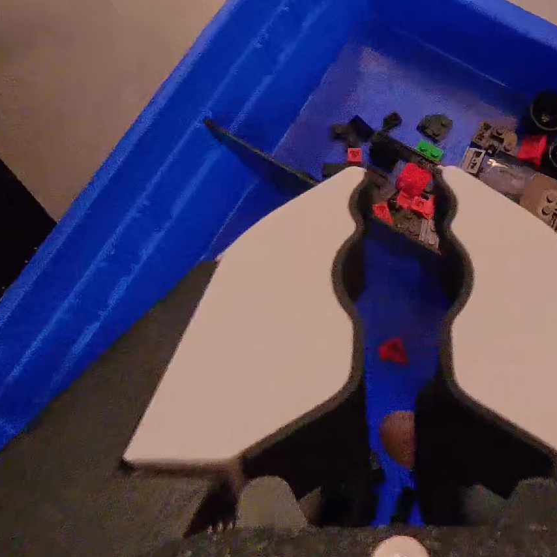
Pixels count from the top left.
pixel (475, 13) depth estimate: 10.1 inches
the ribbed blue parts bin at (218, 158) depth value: 10.5 inches
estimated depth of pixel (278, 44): 10.2 inches
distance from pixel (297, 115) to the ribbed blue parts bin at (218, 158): 2.8 inches
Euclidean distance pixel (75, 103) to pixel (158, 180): 5.5 inches
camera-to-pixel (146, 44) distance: 13.5 inches
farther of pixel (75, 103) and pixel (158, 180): pixel (75, 103)
